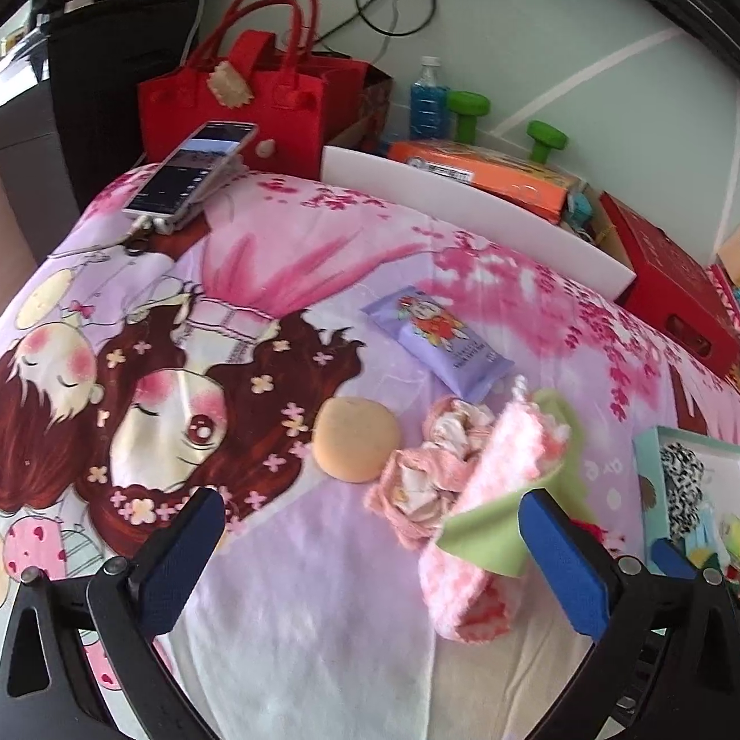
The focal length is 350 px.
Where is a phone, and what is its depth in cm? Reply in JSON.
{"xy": [189, 171], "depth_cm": 26.4}
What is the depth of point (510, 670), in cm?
14.7
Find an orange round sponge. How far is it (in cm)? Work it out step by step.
Pixel: (357, 439)
Edges: (334, 478), (373, 401)
Size in pixels = sqrt((373 - 334)**2 + (478 - 401)**2) = 86 px
Physical size ~ 4.8 cm
Distance from the camera = focal length * physical size / size in pixels = 350 * 4.8 / 86 = 19.5 cm
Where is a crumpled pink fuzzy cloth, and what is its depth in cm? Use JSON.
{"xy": [428, 484], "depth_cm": 17.8}
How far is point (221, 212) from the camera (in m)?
0.28
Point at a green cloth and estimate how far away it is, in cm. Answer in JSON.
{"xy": [485, 541], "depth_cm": 13.7}
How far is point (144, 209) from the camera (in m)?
0.25
